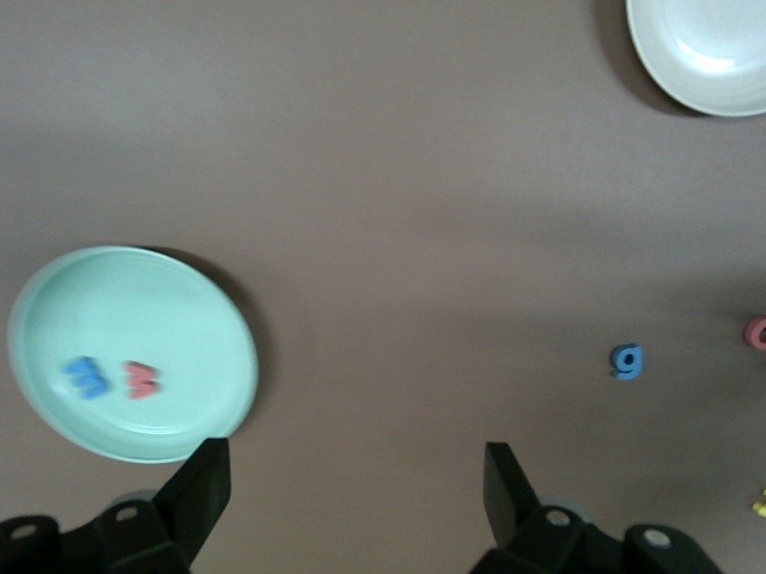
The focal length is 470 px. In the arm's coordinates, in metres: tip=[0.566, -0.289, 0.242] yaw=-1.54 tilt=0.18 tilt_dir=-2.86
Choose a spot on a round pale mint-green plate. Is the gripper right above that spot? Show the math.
Round pale mint-green plate: pixel (115, 307)
Going straight down, the gripper lands at: (361, 289)
Error right in the image ≈ -0.212 m
Error up in the image ≈ -0.008 m
Image right, in the arm's axes = (cos(yaw), sin(yaw)) = (cos(-1.54), sin(-1.54)) = (0.031, -1.000)
Image up, in the arm's axes = (-sin(yaw), cos(yaw)) = (1.000, 0.031)
Move = error right × image right + error up × image up = -0.212 × (0.031, -1.000) + (-0.008) × (1.000, 0.031) = (-0.015, 0.212) m
Goal = tip + move = (0.566, -0.289) + (-0.015, 0.212) = (0.551, -0.077) m
Length of the move = √((-0.015)² + 0.212²) = 0.213 m
Lined up (within 0.02 m)? 0.213 ≥ 0.02, so no
